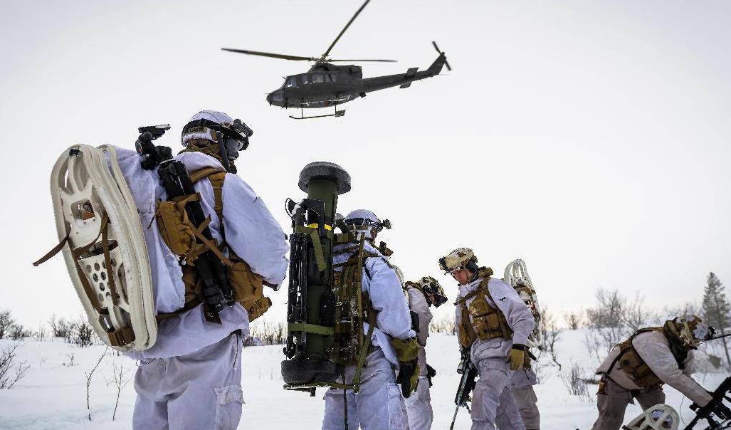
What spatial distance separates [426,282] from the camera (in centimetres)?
721

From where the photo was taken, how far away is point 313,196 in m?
3.72

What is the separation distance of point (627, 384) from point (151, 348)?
5260mm

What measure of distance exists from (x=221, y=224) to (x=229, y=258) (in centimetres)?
17

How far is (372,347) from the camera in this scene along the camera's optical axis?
3574mm

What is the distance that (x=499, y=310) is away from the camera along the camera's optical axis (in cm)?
543

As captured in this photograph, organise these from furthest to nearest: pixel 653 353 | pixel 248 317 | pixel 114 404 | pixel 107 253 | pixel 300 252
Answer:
pixel 114 404 > pixel 653 353 > pixel 300 252 > pixel 248 317 > pixel 107 253

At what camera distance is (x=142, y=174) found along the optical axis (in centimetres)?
207

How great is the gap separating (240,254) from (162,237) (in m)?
0.35

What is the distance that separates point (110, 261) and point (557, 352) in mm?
24427

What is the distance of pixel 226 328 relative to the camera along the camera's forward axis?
6.76ft

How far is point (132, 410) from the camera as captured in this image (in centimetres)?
676

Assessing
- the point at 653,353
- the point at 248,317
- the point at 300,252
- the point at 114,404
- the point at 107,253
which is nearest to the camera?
the point at 107,253

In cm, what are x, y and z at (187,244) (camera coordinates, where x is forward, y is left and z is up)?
(202, 77, -13)

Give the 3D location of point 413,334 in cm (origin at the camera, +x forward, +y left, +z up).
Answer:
(366, -37, -93)

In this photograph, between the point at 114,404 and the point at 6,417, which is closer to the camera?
the point at 6,417

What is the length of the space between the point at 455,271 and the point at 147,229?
15.1 ft

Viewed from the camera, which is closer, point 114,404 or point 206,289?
point 206,289

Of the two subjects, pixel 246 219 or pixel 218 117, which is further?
pixel 218 117

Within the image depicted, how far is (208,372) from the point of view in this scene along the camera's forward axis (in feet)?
6.44

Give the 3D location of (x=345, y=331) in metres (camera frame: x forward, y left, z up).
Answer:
(3.64, 0.16, -0.90)

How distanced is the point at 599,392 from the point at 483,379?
1.57m

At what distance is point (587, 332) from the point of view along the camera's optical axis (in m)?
28.1
